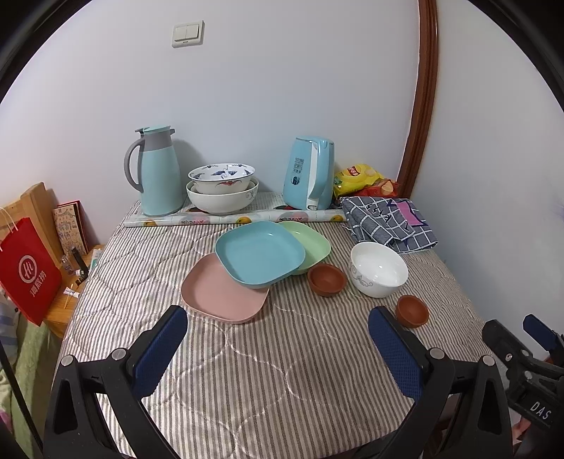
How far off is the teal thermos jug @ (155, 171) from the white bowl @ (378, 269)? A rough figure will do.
approx 572 mm
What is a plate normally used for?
A plate is normally used for serving and eating food.
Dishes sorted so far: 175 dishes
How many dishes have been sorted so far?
So far, 175 dishes have been sorted.
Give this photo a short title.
Dishes on a striped tabletop
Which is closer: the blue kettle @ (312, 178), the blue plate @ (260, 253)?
The blue plate.
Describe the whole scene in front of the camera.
A table with a striped cover stands against a pale wall, holding plates, bowls and a folded checked cloth. Two light blue pitcher-like containers, a stack of patterned bowls and some bright packets sit towards the back. Black gripper parts show along the bottom of the view.
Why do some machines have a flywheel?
A flywheel stores spinning energy and helps keep the machine's speed steady.
